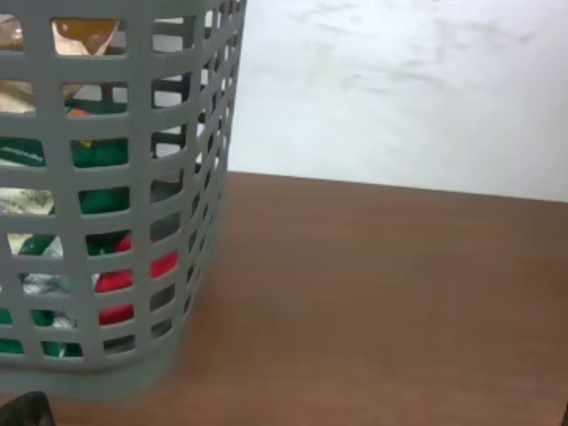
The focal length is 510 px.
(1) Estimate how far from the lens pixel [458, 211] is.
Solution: 57.6 centimeters
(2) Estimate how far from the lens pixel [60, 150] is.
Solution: 20.1 centimeters
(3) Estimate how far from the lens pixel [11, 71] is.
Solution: 18.0 centimeters
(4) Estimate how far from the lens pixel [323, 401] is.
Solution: 31.7 centimeters
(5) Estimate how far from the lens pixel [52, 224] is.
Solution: 22.1 centimeters
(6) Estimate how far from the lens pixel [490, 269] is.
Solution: 46.9 centimeters
